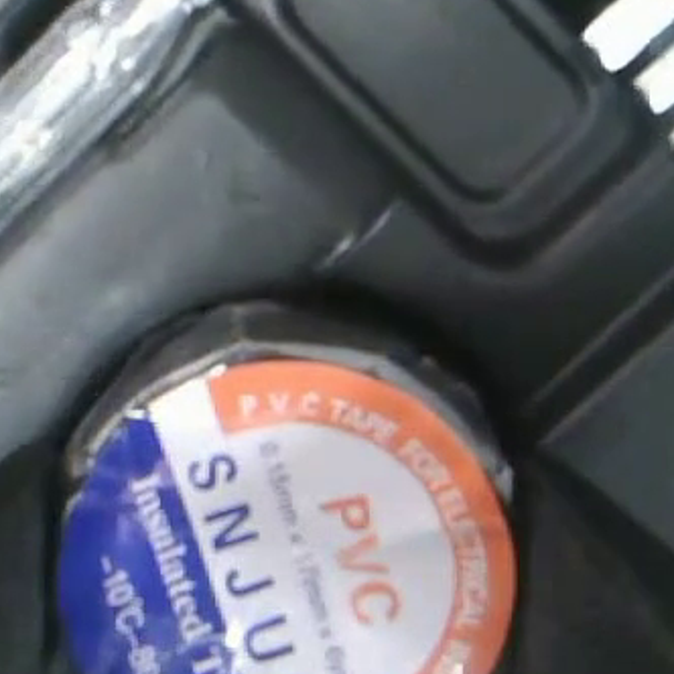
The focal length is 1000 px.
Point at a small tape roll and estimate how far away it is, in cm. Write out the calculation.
Location: (289, 577)
Edge pixels: (65, 528), (515, 580)
Size in pixels = √((515 − 65)² + (580 − 528)²) = 453 px
Real size ≈ 4.8 cm
Distance from the camera = focal length × real size / size in pixels = 1000 × 4.8 / 453 = 10.6 cm
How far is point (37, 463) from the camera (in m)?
0.11
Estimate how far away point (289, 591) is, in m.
0.11
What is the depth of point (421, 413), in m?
0.11
